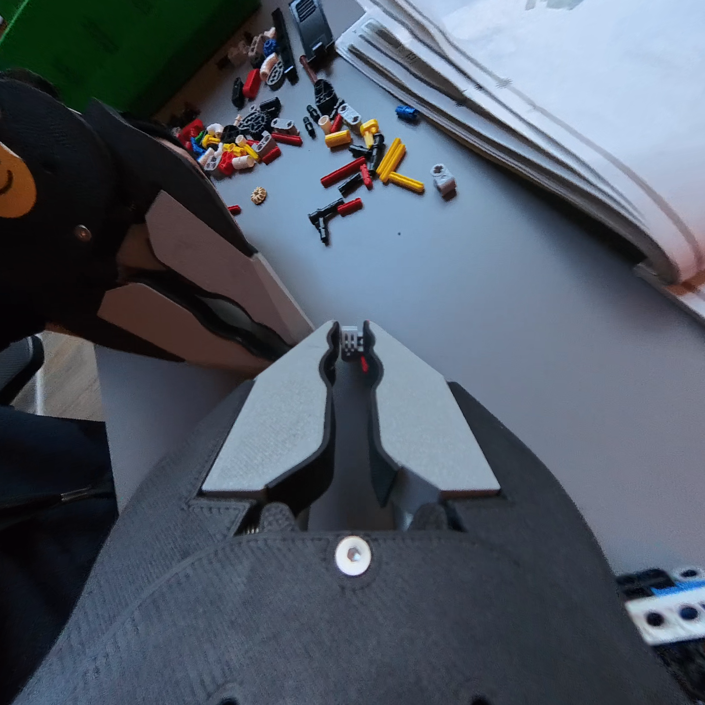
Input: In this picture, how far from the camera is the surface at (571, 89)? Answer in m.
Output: Somewhere near 0.121 metres.
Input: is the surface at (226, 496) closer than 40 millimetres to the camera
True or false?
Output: false
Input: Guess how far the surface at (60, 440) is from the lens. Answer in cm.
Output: 28.9 centimetres from the camera.
